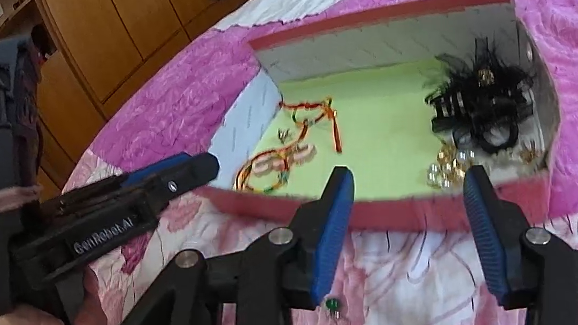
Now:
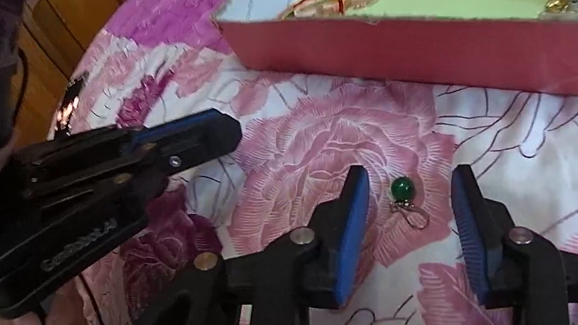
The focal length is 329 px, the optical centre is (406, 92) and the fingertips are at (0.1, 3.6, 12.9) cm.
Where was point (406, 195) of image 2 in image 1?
[336, 309]
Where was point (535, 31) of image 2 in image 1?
[417, 201]
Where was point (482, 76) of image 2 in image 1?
[386, 223]
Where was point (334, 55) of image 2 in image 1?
[281, 214]
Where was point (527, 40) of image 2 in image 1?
[413, 204]
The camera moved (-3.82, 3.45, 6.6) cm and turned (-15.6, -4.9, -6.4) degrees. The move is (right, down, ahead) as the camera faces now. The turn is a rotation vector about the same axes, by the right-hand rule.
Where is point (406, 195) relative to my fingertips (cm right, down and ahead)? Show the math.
Match in image 1: (336, 309)
Lens distortion: too large to triangulate
Depth ≈ 12.7 cm
Right of the camera = (x - centre x) × depth / focal length = (406 - 406) × 12.7 / 329 = 0.0 cm
Down from the camera = (y - centre y) × depth / focal length = (195 - 92) × 12.7 / 329 = 4.0 cm
Offset = (right, down, depth) - fingertips = (0.0, 4.0, 12.7) - (0.1, 3.6, 12.9) = (-0.1, 0.4, -0.2) cm
Is that point where the fingertips would close? yes
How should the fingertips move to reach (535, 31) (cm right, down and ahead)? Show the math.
Match in image 1: (417, 201)
Lens distortion: too large to triangulate
Depth ≈ 11.1 cm
Right of the camera ≈ 4.7 cm
Down from the camera ≈ -2.2 cm
Offset = (right, down, depth) - fingertips = (4.7, -2.2, 11.1) - (0.1, 3.6, 12.9) = (4.6, -5.8, -1.8) cm
Is that point where the fingertips would close? no
